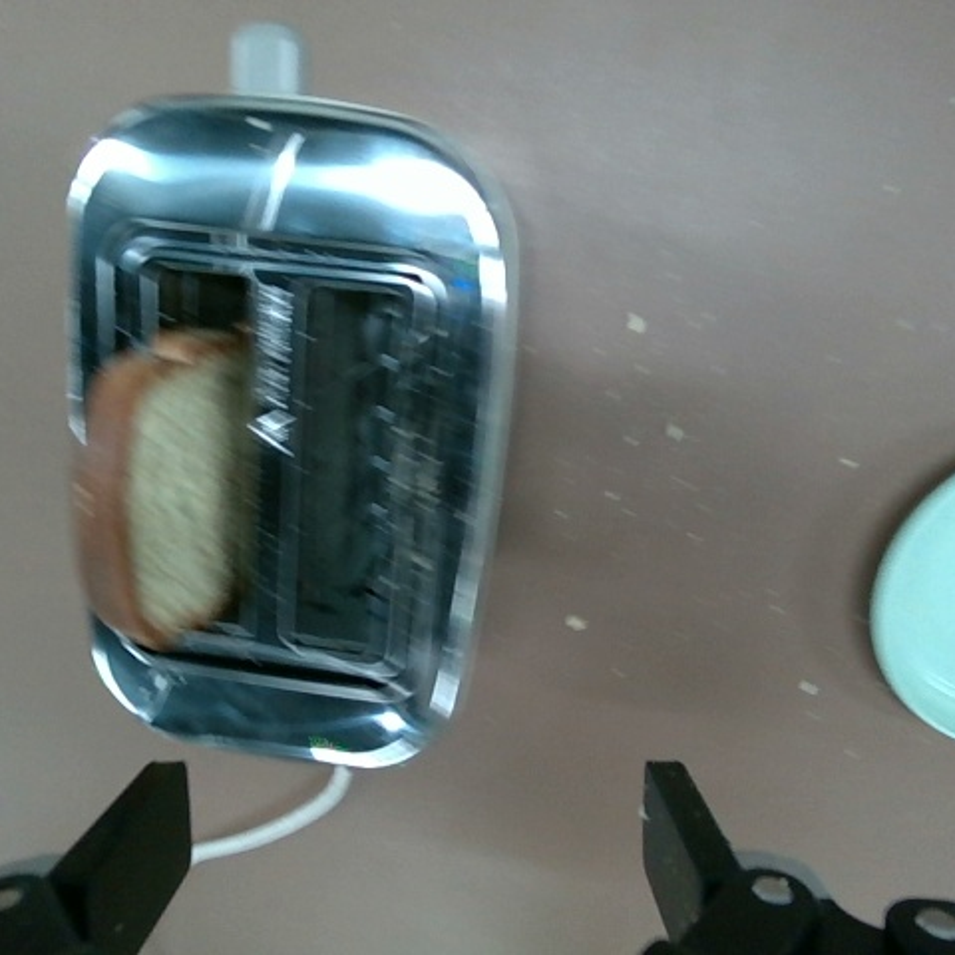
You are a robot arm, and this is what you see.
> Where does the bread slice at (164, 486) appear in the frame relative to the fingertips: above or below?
above
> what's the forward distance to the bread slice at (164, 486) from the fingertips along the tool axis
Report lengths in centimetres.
about 10.0 cm
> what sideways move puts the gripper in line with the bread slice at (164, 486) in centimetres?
left by 9.2 cm
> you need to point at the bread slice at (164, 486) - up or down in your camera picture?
up
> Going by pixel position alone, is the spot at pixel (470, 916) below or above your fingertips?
below
